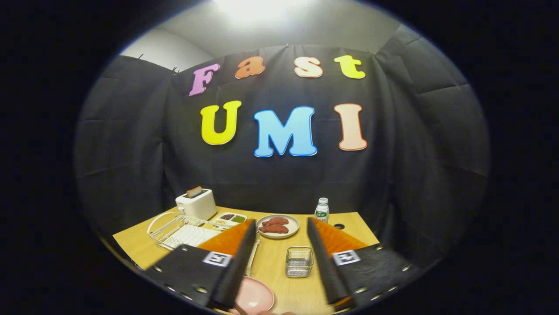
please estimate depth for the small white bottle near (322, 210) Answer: 49.0 centimeters
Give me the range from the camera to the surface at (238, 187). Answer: 80.0 centimeters
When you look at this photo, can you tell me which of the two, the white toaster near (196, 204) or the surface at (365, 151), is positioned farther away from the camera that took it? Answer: the surface at (365, 151)
